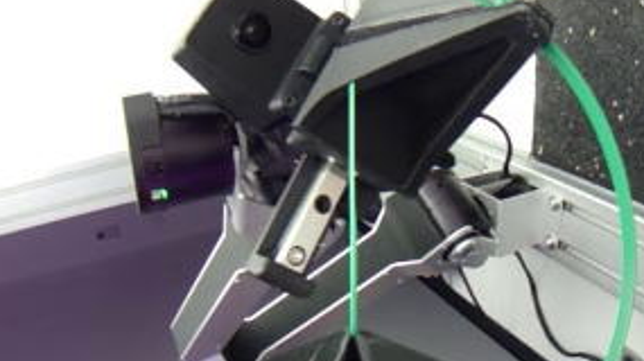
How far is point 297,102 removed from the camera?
191 millimetres

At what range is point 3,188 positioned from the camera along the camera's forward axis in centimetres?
60.9

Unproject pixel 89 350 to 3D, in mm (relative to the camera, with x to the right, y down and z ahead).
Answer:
(-931, 659, 1809)

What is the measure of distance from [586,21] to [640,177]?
0.456 feet

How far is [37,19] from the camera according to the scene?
0.609 metres

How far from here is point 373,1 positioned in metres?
0.170

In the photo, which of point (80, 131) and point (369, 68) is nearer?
point (369, 68)

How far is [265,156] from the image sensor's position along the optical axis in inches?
10.01

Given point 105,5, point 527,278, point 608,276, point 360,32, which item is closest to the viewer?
point 360,32

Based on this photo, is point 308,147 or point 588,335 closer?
point 308,147

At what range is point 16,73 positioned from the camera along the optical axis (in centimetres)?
61.9

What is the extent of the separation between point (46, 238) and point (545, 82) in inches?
107.58

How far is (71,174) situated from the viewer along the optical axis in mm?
646

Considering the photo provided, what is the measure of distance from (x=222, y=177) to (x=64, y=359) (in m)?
1.920

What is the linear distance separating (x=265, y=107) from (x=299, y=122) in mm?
45

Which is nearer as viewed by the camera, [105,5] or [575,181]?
[575,181]

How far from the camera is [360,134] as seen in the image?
0.167 m

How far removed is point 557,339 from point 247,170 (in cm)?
43.2

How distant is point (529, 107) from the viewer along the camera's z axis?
48.1 cm

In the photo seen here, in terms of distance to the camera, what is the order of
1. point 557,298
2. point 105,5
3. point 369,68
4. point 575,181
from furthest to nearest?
point 105,5
point 557,298
point 575,181
point 369,68

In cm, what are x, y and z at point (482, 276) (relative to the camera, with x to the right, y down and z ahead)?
(20.5, 12.2, 62.8)

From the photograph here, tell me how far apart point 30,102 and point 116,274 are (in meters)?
1.859

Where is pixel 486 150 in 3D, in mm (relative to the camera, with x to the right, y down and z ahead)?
(173, -33, 522)
